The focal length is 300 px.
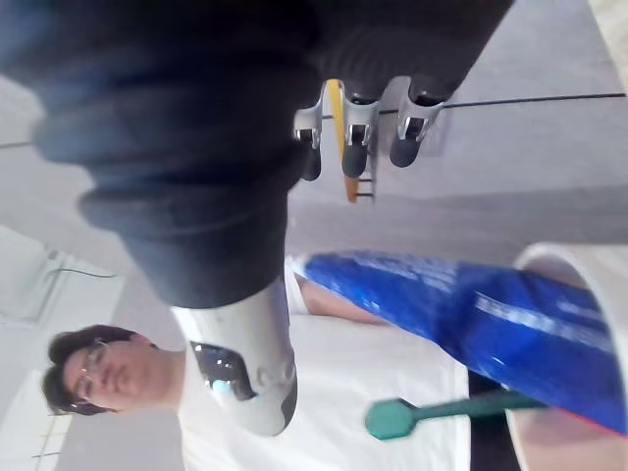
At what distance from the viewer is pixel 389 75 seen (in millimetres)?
66

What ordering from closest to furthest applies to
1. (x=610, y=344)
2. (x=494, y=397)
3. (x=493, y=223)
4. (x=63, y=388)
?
(x=610, y=344) < (x=494, y=397) < (x=63, y=388) < (x=493, y=223)

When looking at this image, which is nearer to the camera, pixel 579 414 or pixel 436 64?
pixel 436 64

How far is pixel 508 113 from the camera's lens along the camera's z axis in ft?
1.488

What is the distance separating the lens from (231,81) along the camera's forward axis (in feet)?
0.156

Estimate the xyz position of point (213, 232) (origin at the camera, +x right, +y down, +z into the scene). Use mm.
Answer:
(-21, -3, 66)

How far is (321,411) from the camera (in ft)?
1.655

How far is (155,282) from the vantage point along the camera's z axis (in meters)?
0.076

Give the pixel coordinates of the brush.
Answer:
(433, 411)

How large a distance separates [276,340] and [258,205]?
1.99 inches

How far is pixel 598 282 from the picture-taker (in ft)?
0.355

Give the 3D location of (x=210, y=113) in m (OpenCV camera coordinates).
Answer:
(-0.016, -0.022, 0.049)

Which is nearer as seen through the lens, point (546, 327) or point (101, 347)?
point (546, 327)

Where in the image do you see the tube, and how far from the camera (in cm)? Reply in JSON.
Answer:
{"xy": [470, 305], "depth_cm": 12.5}

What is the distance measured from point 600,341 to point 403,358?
450 mm

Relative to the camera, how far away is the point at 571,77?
0.389 metres

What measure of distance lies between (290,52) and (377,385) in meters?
0.551

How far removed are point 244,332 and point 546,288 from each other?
12.4 cm

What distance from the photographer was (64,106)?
45mm
